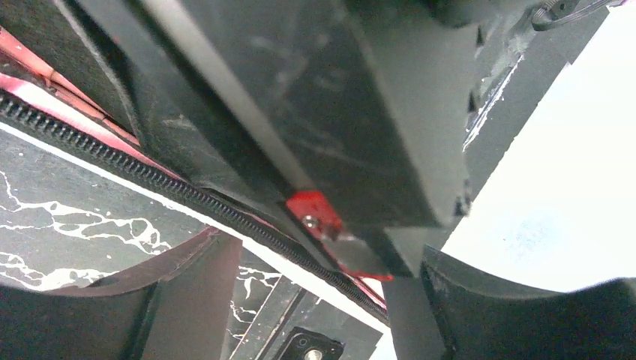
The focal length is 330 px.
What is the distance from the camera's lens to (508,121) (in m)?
0.345

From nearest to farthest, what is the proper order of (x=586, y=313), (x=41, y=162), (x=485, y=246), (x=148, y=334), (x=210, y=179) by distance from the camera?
(x=586, y=313)
(x=148, y=334)
(x=210, y=179)
(x=41, y=162)
(x=485, y=246)

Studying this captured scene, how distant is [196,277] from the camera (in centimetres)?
9.3

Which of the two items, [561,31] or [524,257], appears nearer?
[561,31]

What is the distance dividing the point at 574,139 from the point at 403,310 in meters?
0.404

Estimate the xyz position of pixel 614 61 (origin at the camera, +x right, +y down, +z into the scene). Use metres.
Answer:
(0.340, -0.137, 0.362)

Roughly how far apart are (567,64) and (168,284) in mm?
436

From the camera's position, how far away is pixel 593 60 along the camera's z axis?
35.3 cm

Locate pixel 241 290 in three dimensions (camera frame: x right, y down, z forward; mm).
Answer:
(-69, 104, 315)

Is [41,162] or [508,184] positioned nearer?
[41,162]

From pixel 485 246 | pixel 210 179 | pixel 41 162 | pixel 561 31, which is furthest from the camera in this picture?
pixel 485 246

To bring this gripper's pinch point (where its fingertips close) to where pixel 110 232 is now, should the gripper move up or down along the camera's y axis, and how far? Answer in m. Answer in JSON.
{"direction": "down", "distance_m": 0.023}

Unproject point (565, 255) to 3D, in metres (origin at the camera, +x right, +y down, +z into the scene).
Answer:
(0.348, 0.099, 0.441)

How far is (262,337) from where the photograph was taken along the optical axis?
0.344m

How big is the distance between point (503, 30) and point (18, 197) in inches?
17.39

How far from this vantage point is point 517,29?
1.037 feet

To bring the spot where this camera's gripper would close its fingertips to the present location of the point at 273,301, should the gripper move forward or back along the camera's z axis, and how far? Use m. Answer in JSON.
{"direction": "forward", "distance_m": 0.185}

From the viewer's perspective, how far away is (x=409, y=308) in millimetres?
98

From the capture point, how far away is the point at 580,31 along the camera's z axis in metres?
0.337

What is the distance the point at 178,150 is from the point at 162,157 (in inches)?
0.43

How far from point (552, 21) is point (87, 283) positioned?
19.53 inches

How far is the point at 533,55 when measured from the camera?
330 millimetres

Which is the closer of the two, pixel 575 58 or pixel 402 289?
pixel 402 289

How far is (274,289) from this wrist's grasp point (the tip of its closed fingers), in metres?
0.204

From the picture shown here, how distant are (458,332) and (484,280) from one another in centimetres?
1.8

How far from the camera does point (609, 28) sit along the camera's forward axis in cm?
34.6

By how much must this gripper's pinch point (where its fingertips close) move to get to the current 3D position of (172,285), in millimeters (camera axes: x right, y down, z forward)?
(-31, 7, -72)
